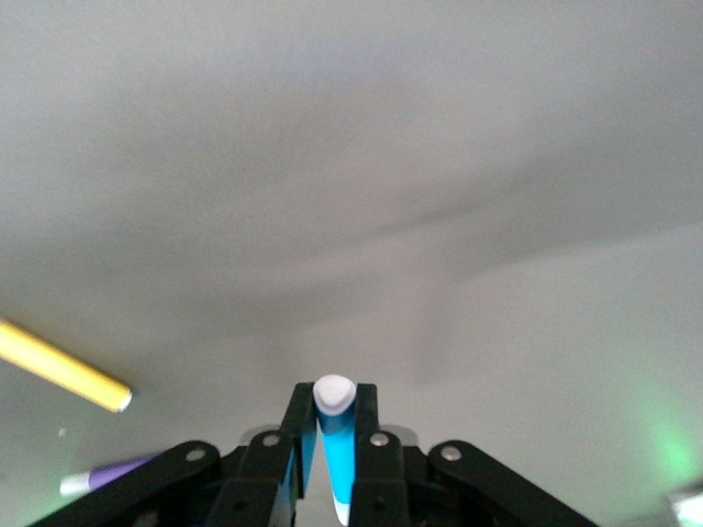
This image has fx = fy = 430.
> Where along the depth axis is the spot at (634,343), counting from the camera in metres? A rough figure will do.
0.29
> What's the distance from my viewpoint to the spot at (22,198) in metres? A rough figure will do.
0.21
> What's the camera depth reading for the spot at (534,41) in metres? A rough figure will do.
0.17
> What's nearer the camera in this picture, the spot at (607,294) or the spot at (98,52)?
spot at (98,52)
